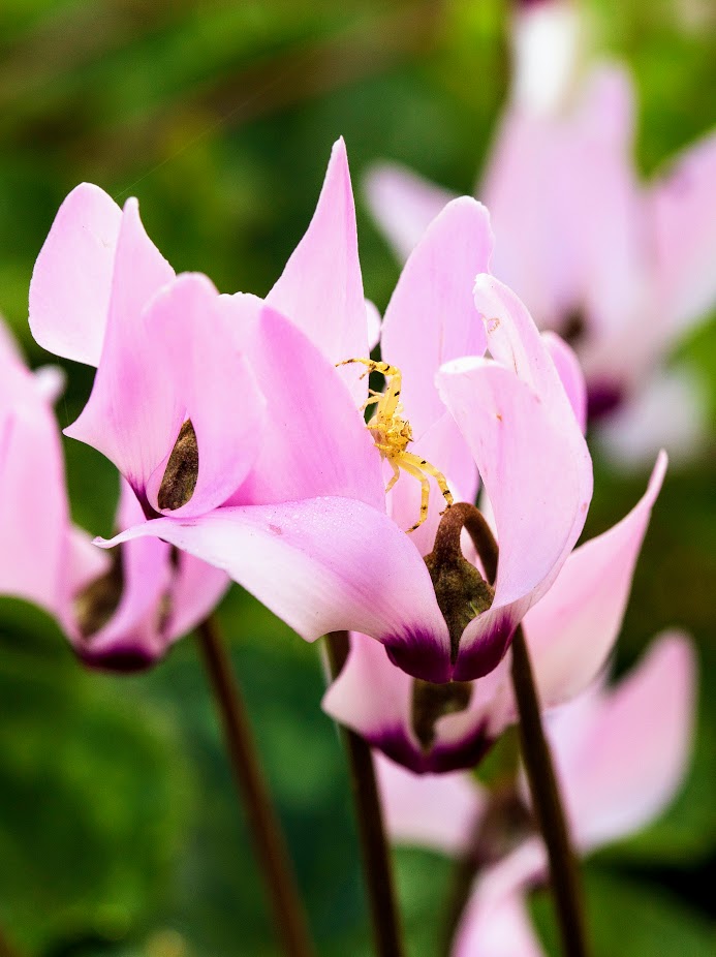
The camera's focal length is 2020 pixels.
Question: In the real world, how long is the yellow crab spider?
Answer: My estimate is 1.1cm.

Question: How wide does the cyclamen petal seen at 321,572 measure?
Answer: Approximately 0.9cm.

Question: How far is the pink flower in background seen at 491,701 away from the cyclamen petal seen at 321,572?
Answer: It comes to 2.8cm.

